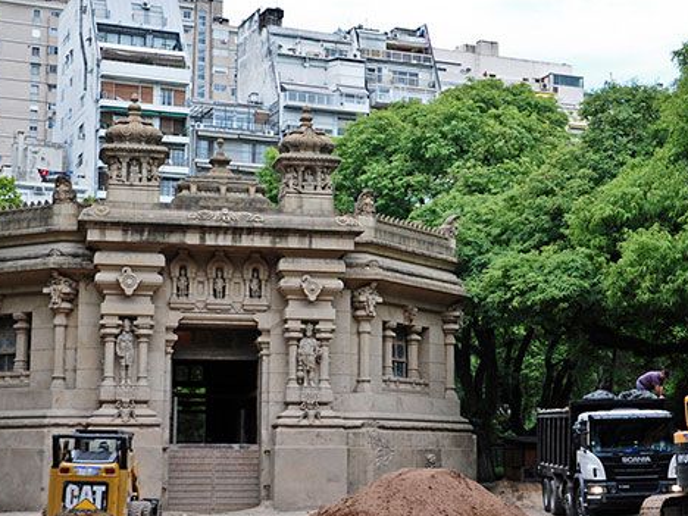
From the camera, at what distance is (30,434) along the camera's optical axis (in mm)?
32312

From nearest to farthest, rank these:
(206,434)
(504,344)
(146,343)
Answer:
(146,343)
(206,434)
(504,344)

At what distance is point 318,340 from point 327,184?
4050mm

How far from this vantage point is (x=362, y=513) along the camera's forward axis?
2551 centimetres

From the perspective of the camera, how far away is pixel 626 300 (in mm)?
32581

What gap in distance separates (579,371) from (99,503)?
26.3m

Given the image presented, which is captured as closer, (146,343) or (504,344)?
(146,343)

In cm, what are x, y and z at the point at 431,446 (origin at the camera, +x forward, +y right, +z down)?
(3529, 237, 510)

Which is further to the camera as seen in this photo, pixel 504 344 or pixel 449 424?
pixel 504 344

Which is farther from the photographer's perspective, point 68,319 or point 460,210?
point 460,210

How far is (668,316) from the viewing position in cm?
3425

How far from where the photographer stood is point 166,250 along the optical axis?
3271 cm

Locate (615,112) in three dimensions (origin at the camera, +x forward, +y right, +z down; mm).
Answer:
(38174, 7996, -4296)

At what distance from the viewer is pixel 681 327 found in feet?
123

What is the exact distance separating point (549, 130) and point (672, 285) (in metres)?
17.2

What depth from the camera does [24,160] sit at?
80.6 m

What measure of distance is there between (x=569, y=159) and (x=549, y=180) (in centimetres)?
88

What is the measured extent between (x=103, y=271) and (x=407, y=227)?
28.3ft

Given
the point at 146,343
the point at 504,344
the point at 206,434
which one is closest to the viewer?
the point at 146,343

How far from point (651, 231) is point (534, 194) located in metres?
7.05

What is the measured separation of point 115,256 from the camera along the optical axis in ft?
106

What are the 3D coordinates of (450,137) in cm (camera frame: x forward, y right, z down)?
(4493, 367, -416)

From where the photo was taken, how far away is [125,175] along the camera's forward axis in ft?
108
